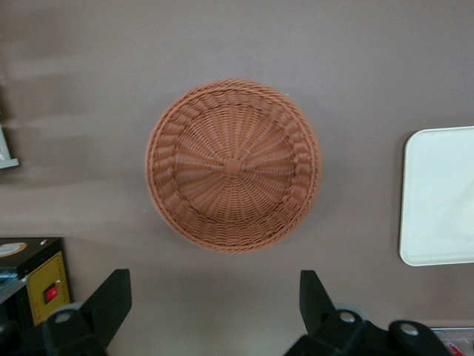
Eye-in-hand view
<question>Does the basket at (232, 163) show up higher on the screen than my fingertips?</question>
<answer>Yes.</answer>
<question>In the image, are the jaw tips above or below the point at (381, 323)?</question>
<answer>Above.</answer>
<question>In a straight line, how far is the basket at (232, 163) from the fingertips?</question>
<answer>About 0.37 m.</answer>
